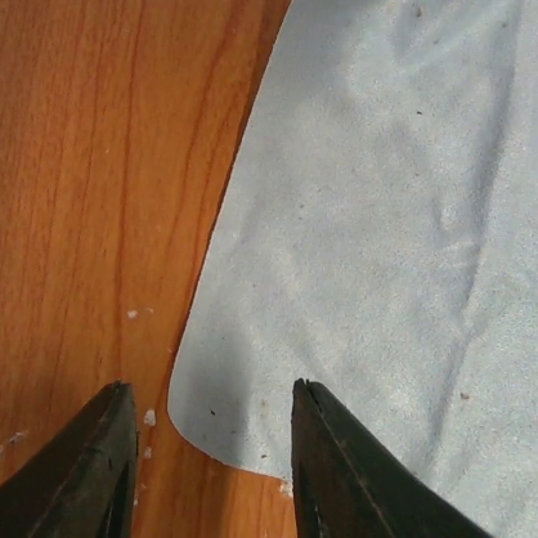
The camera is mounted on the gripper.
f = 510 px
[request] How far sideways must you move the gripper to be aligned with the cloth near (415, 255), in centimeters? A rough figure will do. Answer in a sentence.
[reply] The left/right displacement of the cloth near (415, 255) relative to the tool tip is 5 cm to the right.
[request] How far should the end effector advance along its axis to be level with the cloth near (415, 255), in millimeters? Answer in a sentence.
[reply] The axial distance from the jaws to the cloth near (415, 255) is 36 mm.
